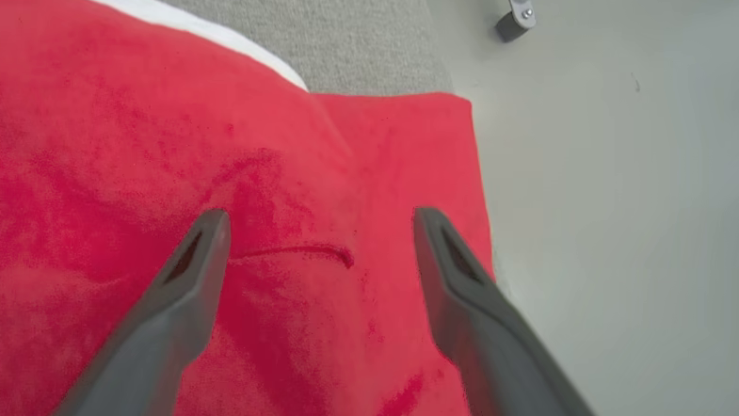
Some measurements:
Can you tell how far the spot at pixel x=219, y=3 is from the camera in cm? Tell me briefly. Somewhere near 19.0 centimeters.
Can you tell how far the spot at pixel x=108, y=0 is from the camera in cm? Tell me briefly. Somewhere near 15.4 centimeters.
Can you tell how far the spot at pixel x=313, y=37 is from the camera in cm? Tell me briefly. Somewhere near 21.1 centimeters.
